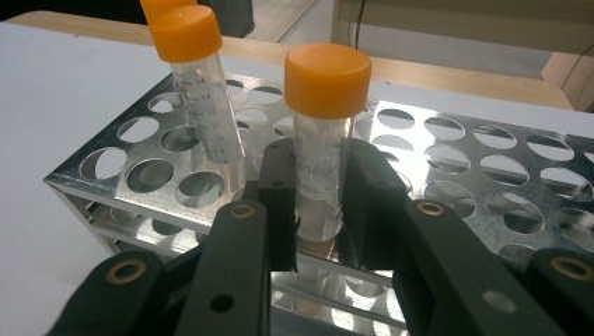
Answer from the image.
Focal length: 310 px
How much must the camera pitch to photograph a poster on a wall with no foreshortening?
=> 44 degrees
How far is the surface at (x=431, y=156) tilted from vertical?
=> 89 degrees
